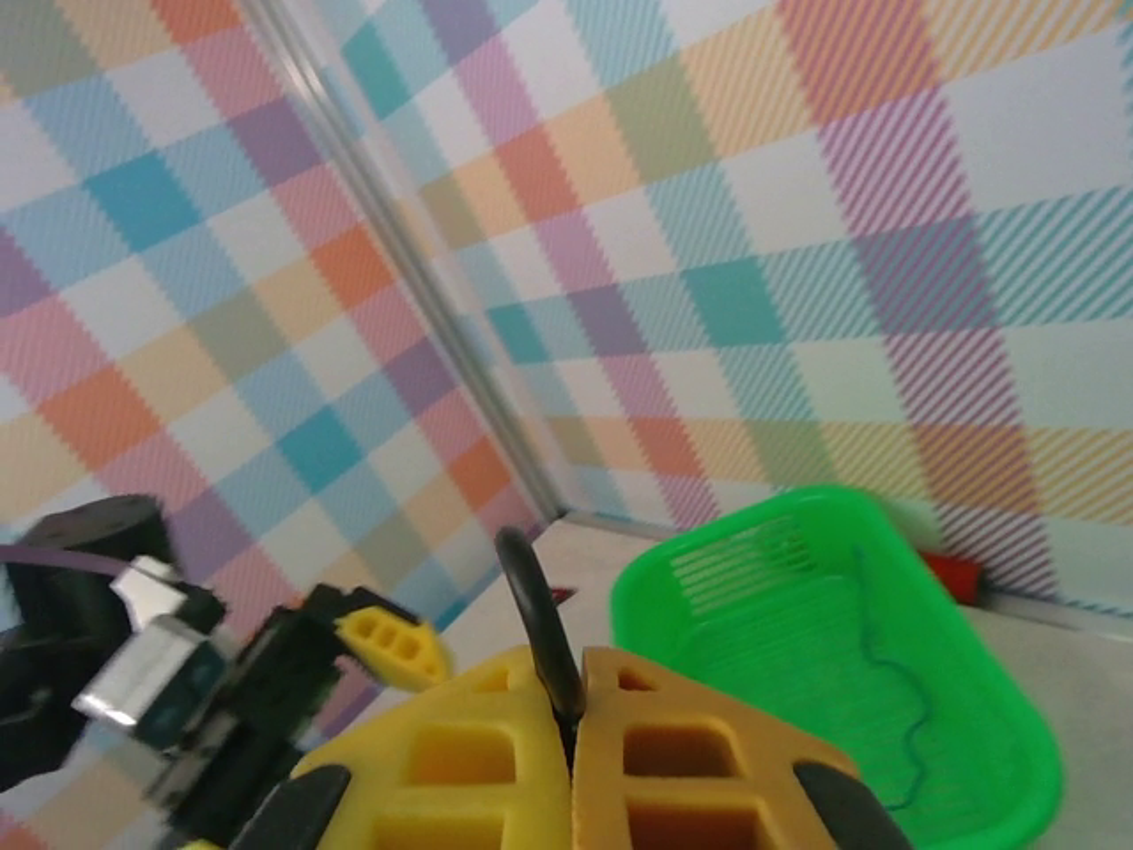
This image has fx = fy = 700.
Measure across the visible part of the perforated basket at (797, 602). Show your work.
True size ≈ 37.5 cm
Edges: (686, 533), (1059, 783)
Size in pixels = √((1059 − 686)² + (783 − 533)²) = 449 px
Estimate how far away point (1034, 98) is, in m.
0.404
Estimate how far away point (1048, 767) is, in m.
0.390
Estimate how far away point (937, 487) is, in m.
0.616
